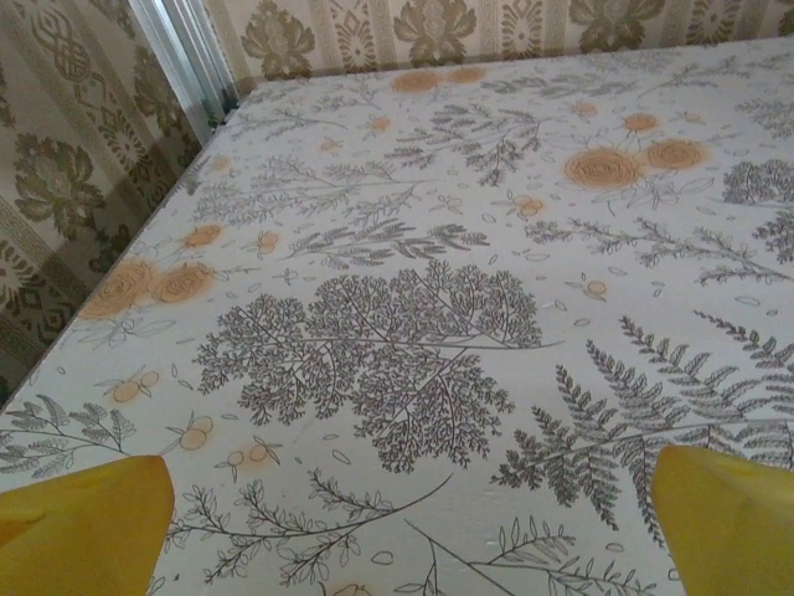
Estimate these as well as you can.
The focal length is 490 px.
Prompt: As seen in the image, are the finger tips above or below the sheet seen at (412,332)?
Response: The finger tips appear below the sheet seen at (412,332) in the image.

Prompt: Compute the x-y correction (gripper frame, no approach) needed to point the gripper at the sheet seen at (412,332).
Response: You'd move 0.003 m right and 0.036 m down.

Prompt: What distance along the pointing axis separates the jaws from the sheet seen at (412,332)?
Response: Still 0.119 m.

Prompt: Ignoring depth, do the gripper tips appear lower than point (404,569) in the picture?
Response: No.

